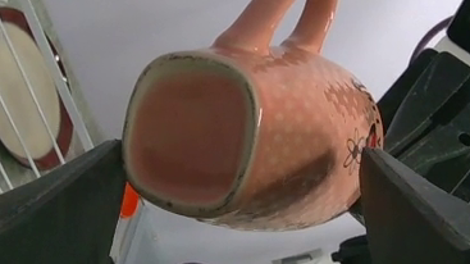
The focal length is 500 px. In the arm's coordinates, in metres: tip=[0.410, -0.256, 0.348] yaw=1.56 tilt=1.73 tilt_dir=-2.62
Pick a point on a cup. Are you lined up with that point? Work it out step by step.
Cup: at (247, 133)
Going straight down, the gripper lands at: (242, 155)
Error right in the image ≈ -0.016 m
Error up in the image ≈ -0.024 m (measured parallel to the ground, though from here the point appears above the landing spot)
Image right, in the arm's axes = (cos(yaw), sin(yaw)) = (cos(1.56), sin(1.56)) = (0.011, 1.000)
Image up, in the arm's axes = (-sin(yaw), cos(yaw)) = (-1.000, 0.011)
Move = error right × image right + error up × image up = -0.016 × (0.011, 1.000) + (-0.024) × (-1.000, 0.011) = (0.024, -0.016) m
Target = tip + move = (0.410, -0.256) + (0.024, -0.016) = (0.434, -0.272) m
Length of the move = √(0.024² + (-0.016)²) = 0.029 m
Lined up (within 0.02 m)? 0.029 ≥ 0.02, so no
